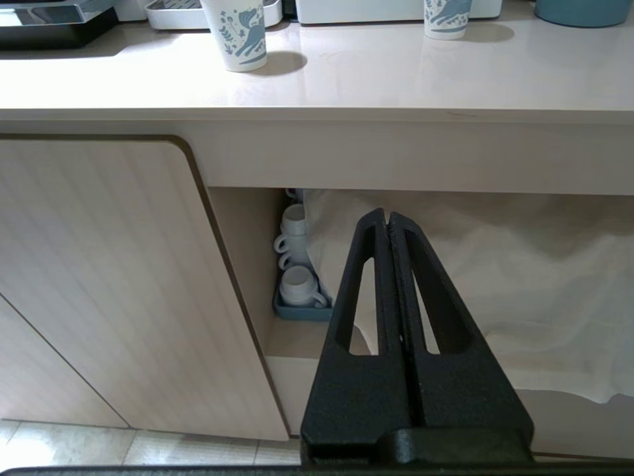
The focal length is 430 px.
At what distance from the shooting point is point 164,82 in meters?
0.50

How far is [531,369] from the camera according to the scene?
2.346 ft

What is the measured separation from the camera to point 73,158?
20.43 inches

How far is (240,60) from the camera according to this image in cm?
49.8

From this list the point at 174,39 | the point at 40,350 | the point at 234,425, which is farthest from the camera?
the point at 234,425

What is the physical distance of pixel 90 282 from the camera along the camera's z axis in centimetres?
69.1

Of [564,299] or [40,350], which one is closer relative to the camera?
[564,299]

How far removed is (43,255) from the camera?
662 millimetres

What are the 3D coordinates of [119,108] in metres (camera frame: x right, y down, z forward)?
(-0.206, -0.136, 0.469)

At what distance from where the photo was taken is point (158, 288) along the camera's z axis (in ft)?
2.21

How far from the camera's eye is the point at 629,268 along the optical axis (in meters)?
0.64

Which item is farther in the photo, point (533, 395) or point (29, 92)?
point (533, 395)

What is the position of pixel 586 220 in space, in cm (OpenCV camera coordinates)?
(44.3, -2.9, 67.0)

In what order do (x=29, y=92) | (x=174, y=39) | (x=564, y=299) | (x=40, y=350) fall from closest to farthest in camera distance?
(x=29, y=92) → (x=174, y=39) → (x=564, y=299) → (x=40, y=350)

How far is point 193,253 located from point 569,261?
57.5cm

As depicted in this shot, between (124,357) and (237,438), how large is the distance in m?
0.40

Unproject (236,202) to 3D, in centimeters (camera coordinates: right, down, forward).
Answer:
(-11.4, -5.2, 63.5)

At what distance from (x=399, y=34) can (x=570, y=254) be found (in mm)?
428

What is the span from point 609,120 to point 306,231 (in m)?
0.51

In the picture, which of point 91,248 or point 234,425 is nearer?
point 91,248

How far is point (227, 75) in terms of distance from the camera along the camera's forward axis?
1.658ft

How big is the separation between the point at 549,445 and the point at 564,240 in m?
0.52

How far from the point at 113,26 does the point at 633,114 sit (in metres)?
0.70
